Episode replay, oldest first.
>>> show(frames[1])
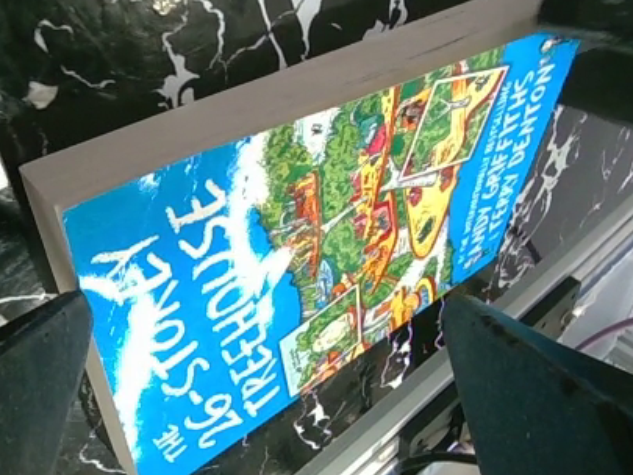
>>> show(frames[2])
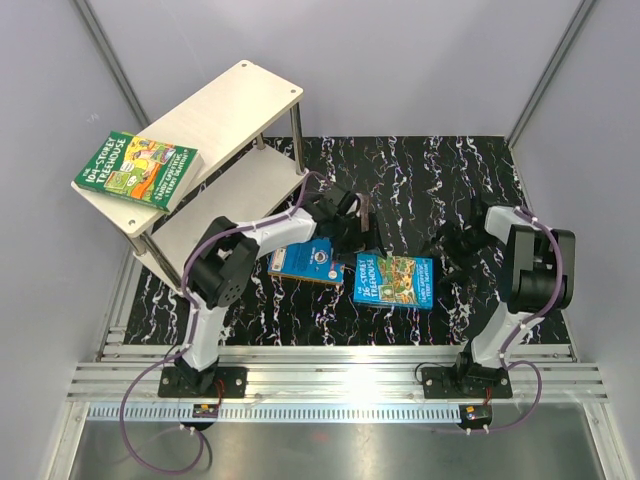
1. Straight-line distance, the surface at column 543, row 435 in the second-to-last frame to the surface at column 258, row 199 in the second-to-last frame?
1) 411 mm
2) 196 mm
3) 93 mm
3
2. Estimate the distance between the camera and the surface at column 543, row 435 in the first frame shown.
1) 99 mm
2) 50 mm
1
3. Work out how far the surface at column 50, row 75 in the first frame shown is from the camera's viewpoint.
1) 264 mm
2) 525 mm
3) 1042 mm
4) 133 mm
4
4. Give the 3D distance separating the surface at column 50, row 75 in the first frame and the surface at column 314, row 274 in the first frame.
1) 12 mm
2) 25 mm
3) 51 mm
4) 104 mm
4
